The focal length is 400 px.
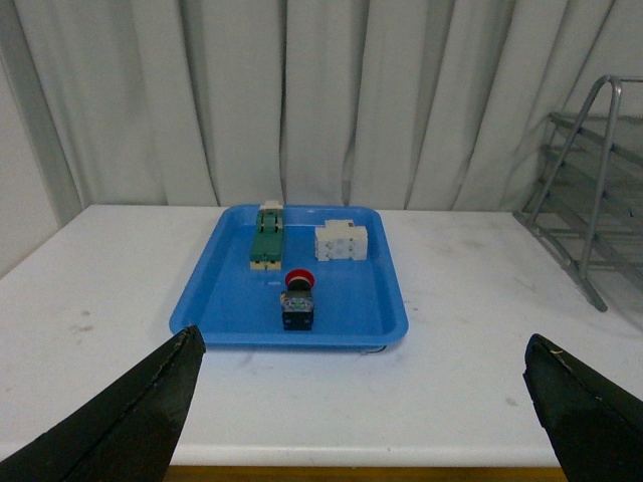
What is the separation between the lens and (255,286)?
1.779ft

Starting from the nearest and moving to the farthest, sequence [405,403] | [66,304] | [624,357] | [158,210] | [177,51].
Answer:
[405,403] → [624,357] → [66,304] → [177,51] → [158,210]

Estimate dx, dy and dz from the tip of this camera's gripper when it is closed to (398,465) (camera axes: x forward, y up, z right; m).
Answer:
(0.240, -0.166, 0.057)

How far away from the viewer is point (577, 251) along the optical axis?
0.616m

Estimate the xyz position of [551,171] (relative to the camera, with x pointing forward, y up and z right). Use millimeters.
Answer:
(644, 123, 372)

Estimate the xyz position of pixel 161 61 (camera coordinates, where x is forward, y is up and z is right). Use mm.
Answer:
(602, 280, -242)

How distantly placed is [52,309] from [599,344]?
66.3cm

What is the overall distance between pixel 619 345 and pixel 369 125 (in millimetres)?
456

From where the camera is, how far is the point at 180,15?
57.2 cm

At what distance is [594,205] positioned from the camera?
522mm

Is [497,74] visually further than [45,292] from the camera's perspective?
Yes

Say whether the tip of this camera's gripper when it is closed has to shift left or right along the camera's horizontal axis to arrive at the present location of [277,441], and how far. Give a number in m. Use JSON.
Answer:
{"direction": "left", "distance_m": 0.047}

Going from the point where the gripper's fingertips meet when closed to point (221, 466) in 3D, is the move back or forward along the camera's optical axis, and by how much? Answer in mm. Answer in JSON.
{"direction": "forward", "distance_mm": 242}

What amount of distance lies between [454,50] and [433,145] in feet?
0.480

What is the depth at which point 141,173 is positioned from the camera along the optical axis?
28.25 inches

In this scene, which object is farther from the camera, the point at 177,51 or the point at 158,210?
the point at 158,210

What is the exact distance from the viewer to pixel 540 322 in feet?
1.623

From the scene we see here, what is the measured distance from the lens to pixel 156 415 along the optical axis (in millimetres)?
78

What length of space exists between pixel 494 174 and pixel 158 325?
1.941 ft

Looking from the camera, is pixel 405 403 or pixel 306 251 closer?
pixel 405 403

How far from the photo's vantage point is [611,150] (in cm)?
50.9

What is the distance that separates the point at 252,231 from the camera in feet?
2.196

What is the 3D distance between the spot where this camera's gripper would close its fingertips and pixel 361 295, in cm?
43.3

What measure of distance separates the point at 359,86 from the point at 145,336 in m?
0.476

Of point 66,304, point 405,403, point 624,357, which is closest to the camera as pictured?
point 405,403

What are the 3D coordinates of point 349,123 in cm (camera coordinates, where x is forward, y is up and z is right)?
(65.8, 20.3, 4.6)

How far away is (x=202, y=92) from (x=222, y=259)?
27.2 cm
